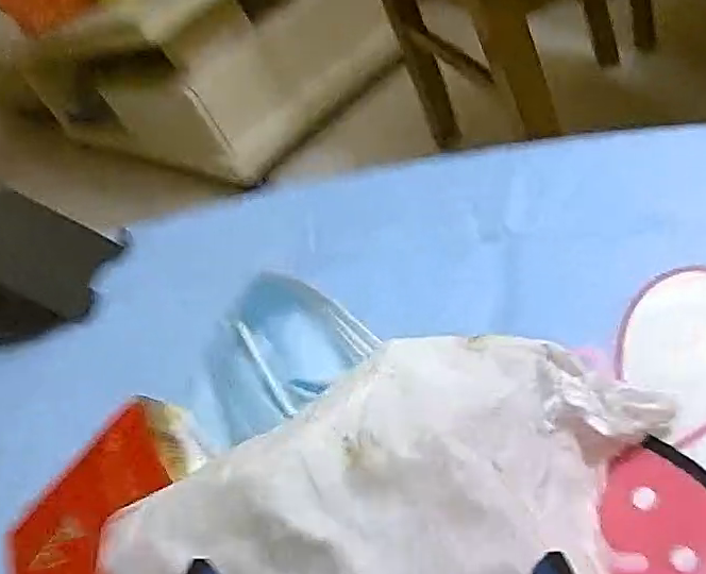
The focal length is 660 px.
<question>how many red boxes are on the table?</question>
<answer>one</answer>
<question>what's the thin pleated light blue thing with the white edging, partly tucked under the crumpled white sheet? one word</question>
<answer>mask</answer>
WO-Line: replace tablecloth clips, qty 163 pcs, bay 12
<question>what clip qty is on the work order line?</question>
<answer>163 pcs</answer>
<question>Estimate the distance between the camera and the surface at column 346, row 171. (in mm) No need to be exact.</question>
<answer>1261</answer>
<question>Estimate the distance between the camera and the red cigarette box at column 77, row 537. (in mm) No need to be exact.</question>
<answer>212</answer>
<question>Range to the crumpled white tissue at column 396, row 505 (mm)? No need to be exact.</question>
<answer>136</answer>
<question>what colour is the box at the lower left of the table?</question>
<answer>red with some gold</answer>
